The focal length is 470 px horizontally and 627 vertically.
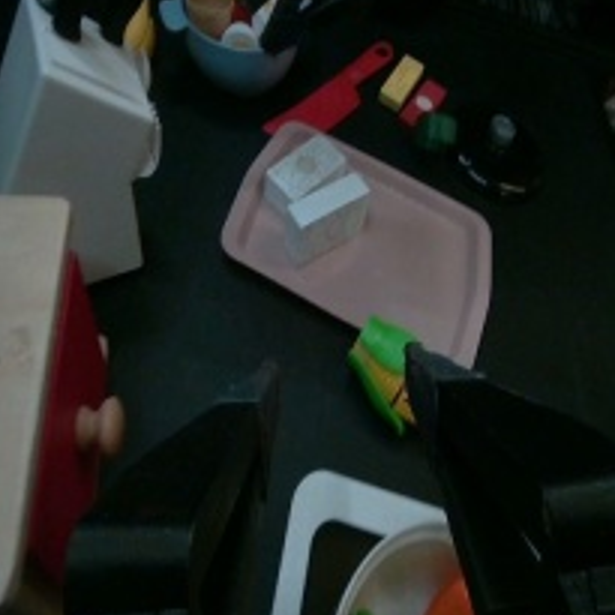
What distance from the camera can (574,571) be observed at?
69 mm

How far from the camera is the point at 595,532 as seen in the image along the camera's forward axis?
6.9cm

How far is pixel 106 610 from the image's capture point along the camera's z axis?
0.232 feet

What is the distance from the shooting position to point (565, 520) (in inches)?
2.72

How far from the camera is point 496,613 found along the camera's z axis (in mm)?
98

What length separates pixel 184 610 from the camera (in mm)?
70

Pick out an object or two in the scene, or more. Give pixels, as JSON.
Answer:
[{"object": "pink tray", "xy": [415, 268]}, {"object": "corn", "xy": [391, 373]}, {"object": "desk", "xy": [565, 319]}]

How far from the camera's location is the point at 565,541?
69 millimetres

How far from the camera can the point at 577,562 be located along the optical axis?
69 mm
